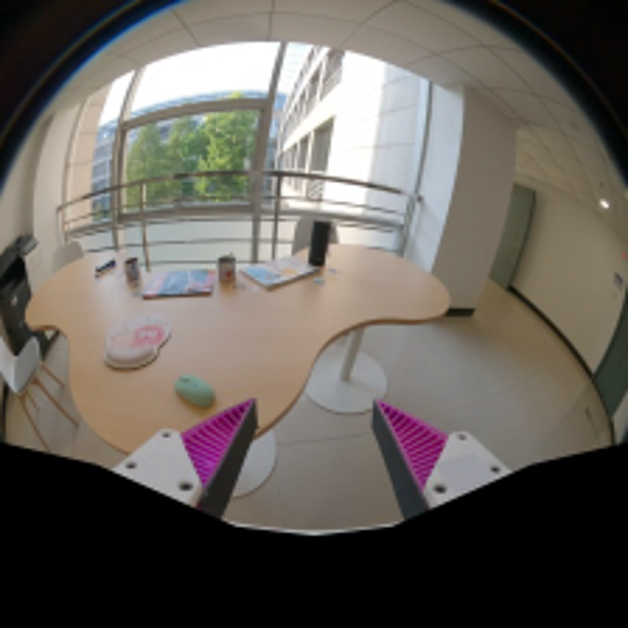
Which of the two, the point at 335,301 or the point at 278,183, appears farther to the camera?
the point at 278,183

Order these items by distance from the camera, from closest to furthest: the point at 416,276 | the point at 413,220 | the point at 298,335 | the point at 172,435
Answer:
the point at 172,435 < the point at 298,335 < the point at 416,276 < the point at 413,220

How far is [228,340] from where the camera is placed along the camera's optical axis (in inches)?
24.55

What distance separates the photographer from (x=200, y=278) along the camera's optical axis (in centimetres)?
87.7

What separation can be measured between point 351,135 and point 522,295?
4.166 meters

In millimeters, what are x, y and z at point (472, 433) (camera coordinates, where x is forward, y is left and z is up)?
(1216, -1043, -792)

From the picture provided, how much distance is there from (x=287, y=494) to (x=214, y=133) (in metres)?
2.592

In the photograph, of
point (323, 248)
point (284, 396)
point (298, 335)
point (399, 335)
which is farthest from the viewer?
point (399, 335)

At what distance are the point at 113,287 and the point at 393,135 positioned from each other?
3.161m

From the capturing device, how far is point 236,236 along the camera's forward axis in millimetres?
2131

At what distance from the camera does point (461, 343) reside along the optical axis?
206.8cm

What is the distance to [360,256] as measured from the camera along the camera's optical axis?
4.367ft

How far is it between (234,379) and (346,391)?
1064 millimetres

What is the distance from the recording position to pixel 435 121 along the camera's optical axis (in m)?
1.607

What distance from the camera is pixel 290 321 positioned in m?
0.736

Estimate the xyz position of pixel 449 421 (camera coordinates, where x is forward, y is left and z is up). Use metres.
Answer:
(1.312, -0.888, -0.713)

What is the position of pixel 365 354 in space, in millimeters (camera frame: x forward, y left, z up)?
(1765, -378, -305)

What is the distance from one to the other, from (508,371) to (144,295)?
9.114 ft

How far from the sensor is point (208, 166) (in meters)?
1.720

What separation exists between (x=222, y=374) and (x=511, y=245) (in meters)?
5.018

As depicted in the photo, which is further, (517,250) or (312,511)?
(517,250)

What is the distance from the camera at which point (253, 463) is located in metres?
0.981

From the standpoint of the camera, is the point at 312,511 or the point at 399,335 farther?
the point at 399,335
